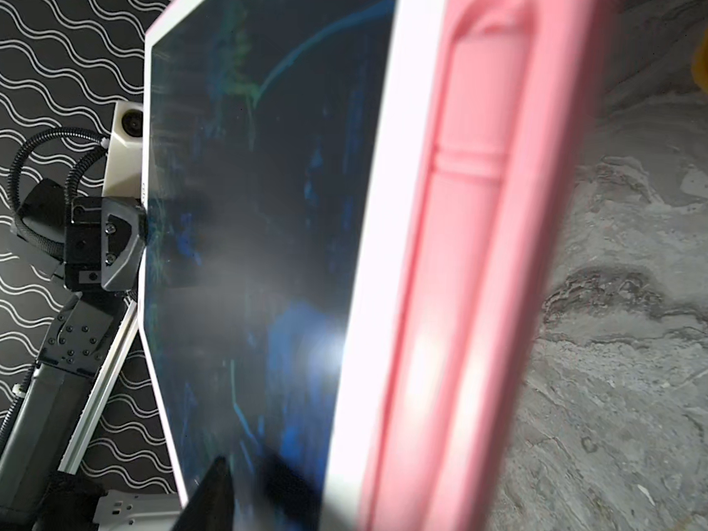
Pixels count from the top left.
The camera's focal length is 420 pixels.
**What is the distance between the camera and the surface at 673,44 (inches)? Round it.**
19 in

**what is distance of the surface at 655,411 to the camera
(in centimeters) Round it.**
37 cm

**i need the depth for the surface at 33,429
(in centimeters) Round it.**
41 cm

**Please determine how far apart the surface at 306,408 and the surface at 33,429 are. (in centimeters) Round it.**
47 cm

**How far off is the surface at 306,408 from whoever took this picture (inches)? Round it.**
4 in

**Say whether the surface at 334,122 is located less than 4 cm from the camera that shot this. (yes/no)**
No

